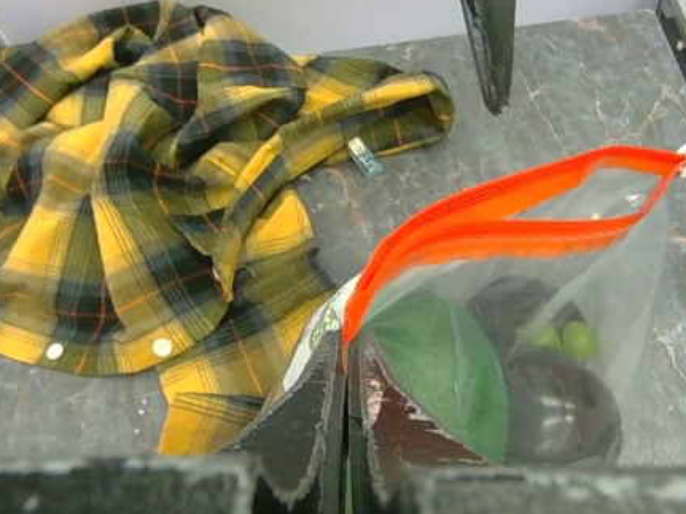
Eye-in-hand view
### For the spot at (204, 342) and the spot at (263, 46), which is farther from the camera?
The spot at (263, 46)

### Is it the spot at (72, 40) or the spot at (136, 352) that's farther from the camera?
The spot at (72, 40)

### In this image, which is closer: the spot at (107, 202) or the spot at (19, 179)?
The spot at (107, 202)

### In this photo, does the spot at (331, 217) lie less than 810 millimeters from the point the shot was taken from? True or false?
True

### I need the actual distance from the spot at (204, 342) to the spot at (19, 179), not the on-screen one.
Around 234 millimeters

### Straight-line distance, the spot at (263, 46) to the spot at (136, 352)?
Around 273 millimeters

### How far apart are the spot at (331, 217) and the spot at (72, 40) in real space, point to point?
Around 342 millimeters

